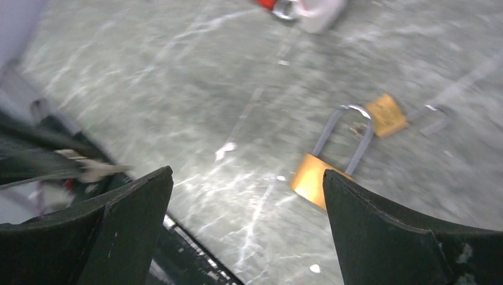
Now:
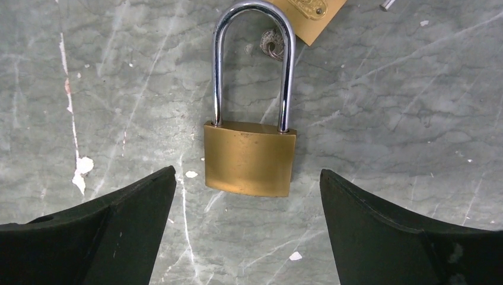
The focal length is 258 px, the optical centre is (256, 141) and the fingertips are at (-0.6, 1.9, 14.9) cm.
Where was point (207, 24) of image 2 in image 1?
[331, 108]
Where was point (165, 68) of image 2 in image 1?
[299, 118]
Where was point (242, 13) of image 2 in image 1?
[350, 110]
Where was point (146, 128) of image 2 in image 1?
[272, 142]
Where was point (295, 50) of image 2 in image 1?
[370, 135]
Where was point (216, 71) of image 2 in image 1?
[325, 129]
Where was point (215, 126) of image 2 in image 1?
[311, 155]
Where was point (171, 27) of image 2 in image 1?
[313, 102]
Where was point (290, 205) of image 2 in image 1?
[328, 227]
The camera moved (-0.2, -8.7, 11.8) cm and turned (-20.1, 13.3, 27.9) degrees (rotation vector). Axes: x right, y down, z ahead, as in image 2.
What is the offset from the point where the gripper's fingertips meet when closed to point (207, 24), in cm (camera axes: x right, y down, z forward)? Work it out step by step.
Match in image 1: (331, 108)
Lens distortion: small
Without the rotation = (331, 108) rotated by (20.1, -13.3, -27.9) degrees = (227, -8)
Shift in y = -8 - 24 = -32 px
Pixels from centre = -8 - 141 = -149 px
Depth = (focal length * move down - pixels from centre * move ahead) / shift = (258 * (-8.7) - (-149) * 11.8) / (-32) = (-2244.6 - (-1758.2)) / (-32) = -486.4 / (-32) = 15.2 cm
Right of the camera = (x - centre x) * depth / focal length = (207 - 256) * 15.2 / 258 = -2.9 cm
Down from the camera = (y - centre y) * depth / focal length = (24 - 141) * 15.2 / 258 = -6.9 cm
Offset = (right, down, depth) - fingertips = (-2.9, -6.9, 15.2) - (-0.6, 1.9, 14.9) = (-2.3, -8.8, 0.3) cm
Between the fingers? no
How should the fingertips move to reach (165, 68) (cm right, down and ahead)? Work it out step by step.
Match in image 1: (299, 118)
Lens distortion: small
Without the rotation = (299, 118) rotated by (20.1, -13.3, -27.9) degrees = (201, 19)
Shift in y = 19 - 68 = -49 px
Pixels from centre = 19 - 141 = -122 px
Depth = (focal length * move down - pixels from centre * move ahead) / shift = (258 * (-8.7) - (-122) * 11.8) / (-49) = (-2244.6 - (-1439.6)) / (-49) = -805 / (-49) = 16.4 cm
Right of the camera = (x - centre x) * depth / focal length = (165 - 256) * 16.4 / 258 = -5.8 cm
Down from the camera = (y - centre y) * depth / focal length = (68 - 141) * 16.4 / 258 = -4.6 cm
Offset = (right, down, depth) - fingertips = (-5.8, -4.6, 16.4) - (-0.6, 1.9, 14.9) = (-5.2, -6.5, 1.5) cm
Between the fingers? no
